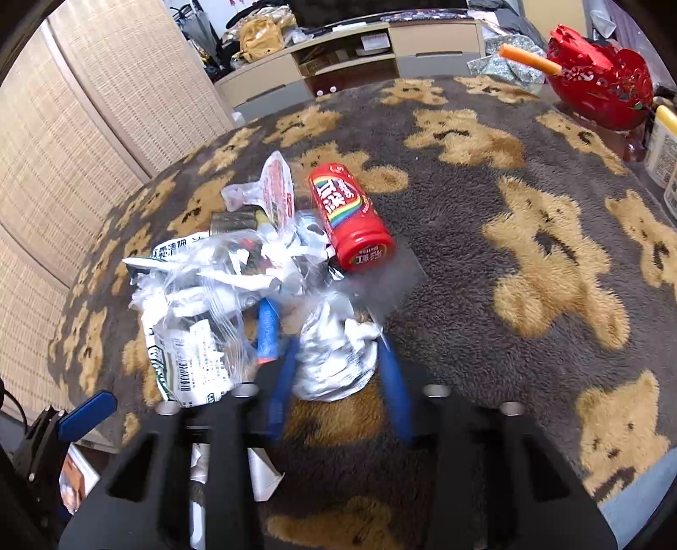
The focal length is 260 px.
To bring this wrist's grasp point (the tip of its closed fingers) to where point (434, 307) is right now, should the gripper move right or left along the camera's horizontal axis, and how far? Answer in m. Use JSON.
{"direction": "right", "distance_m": 0.050}

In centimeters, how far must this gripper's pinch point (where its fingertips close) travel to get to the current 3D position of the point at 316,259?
5.4

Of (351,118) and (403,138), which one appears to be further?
(351,118)

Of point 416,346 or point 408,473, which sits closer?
point 408,473

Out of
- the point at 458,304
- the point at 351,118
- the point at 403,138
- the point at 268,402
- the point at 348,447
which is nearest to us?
the point at 268,402

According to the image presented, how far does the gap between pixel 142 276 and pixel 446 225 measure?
23.0cm

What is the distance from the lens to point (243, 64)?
104.3cm

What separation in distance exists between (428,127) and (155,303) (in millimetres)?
291

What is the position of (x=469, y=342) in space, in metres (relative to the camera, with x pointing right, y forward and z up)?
(0.065, 0.114, -0.032)

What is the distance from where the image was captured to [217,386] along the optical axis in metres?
0.134

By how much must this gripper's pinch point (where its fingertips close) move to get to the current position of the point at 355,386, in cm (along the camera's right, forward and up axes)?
(0.8, -1.0, -1.7)

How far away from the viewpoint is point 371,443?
0.103 metres

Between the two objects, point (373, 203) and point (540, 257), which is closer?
point (540, 257)

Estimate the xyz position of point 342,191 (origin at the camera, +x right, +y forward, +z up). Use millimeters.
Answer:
(3, 163, 56)

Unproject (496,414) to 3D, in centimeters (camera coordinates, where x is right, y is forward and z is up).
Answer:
(5.0, 6.2, -4.3)

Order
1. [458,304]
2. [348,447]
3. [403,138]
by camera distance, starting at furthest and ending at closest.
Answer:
[403,138] > [458,304] > [348,447]

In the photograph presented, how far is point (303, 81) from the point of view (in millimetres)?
1096

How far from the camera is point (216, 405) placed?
2.66 inches

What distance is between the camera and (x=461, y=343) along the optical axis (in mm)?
115

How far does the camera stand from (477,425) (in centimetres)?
5.9

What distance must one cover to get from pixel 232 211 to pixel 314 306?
4.98 inches

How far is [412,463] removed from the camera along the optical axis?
9.2 centimetres

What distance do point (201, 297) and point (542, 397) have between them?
205mm

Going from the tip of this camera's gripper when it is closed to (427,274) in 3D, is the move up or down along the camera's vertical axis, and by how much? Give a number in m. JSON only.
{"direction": "up", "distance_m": 0.038}

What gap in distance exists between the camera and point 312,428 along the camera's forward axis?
0.379 feet

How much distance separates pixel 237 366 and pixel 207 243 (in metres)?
0.093

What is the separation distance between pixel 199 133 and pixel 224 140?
1.879 ft
